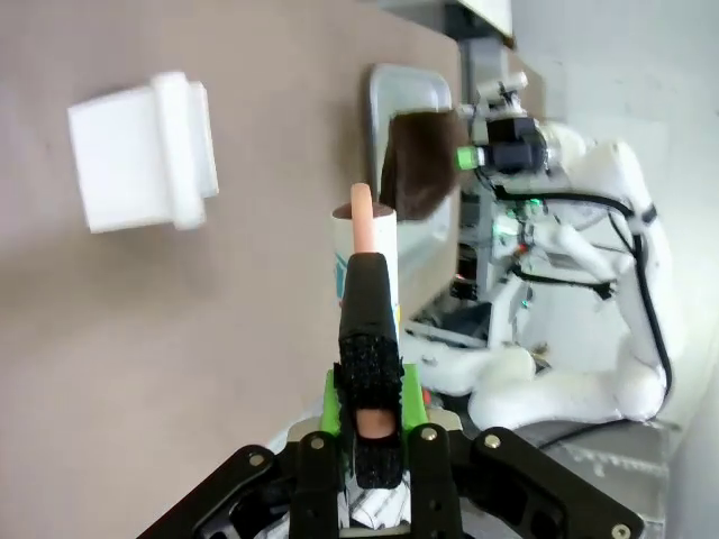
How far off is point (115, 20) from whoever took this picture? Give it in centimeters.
about 24.3 cm
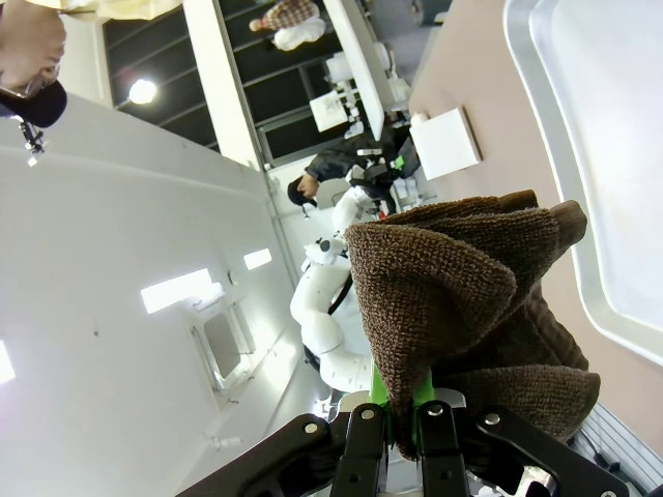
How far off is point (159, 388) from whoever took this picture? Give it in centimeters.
about 219.4 cm
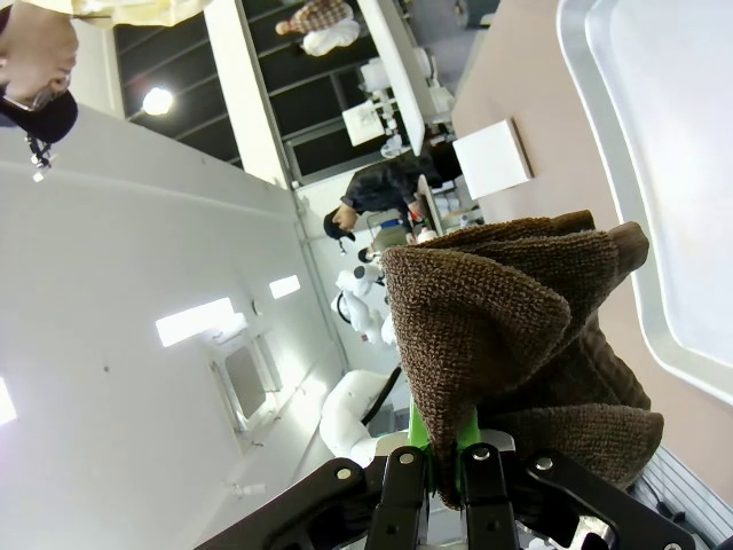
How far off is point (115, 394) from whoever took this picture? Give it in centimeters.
about 182.3 cm
